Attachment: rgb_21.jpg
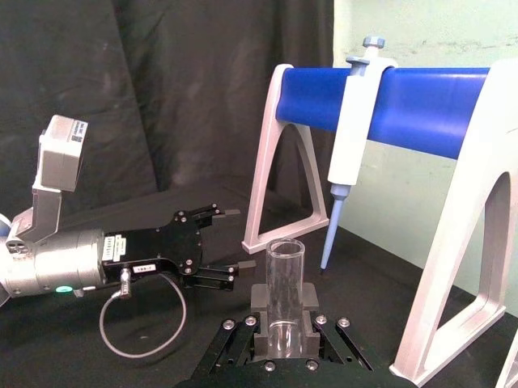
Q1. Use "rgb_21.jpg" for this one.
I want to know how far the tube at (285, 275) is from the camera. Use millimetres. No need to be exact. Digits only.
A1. 140

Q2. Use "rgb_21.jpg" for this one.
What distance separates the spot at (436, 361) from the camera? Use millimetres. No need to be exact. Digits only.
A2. 310

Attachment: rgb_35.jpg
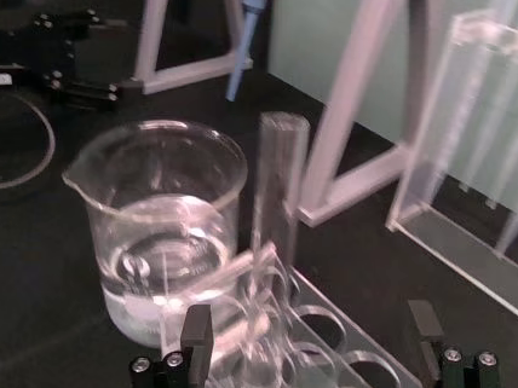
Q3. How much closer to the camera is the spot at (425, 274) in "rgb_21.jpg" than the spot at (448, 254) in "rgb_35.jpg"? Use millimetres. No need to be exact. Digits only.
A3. 129

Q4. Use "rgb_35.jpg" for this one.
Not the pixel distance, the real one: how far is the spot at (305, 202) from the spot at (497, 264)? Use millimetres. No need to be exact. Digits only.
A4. 166

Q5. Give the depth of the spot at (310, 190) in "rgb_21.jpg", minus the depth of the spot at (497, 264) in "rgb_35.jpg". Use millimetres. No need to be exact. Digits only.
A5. 168

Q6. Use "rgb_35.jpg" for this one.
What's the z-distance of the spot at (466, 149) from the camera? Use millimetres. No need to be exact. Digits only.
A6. 794

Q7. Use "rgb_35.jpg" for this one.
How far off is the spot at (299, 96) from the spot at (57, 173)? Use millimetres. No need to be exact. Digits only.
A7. 306

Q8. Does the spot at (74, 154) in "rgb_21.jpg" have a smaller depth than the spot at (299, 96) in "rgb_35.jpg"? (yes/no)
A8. Yes.

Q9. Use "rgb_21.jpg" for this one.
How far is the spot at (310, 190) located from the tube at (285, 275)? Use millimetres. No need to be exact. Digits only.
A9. 428

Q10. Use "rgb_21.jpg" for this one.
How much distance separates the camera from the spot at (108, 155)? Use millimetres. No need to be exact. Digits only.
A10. 669

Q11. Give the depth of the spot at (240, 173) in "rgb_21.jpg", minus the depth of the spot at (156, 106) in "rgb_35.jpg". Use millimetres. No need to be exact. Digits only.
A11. 295

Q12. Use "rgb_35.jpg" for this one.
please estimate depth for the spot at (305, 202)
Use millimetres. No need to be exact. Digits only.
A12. 415

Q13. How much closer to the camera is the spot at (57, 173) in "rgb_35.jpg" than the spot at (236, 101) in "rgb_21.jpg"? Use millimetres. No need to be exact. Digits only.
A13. 328

